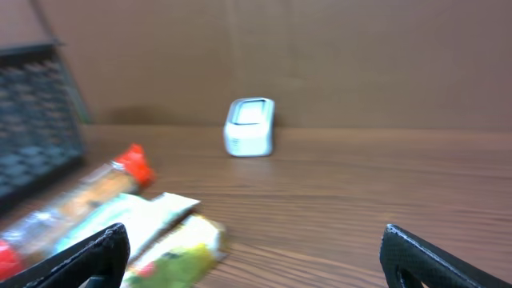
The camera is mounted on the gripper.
(1) If a fog effect that thickens with distance were added to this image, which of the green packet seen at <187, 252> or the white barcode scanner seen at <248, 127> would look more washed out?
Solution: the white barcode scanner
(2) Sorting objects by depth in ascending order, with depth measured from the camera, which comes last, the white barcode scanner seen at <248, 127> or the green packet seen at <187, 252>?
Solution: the white barcode scanner
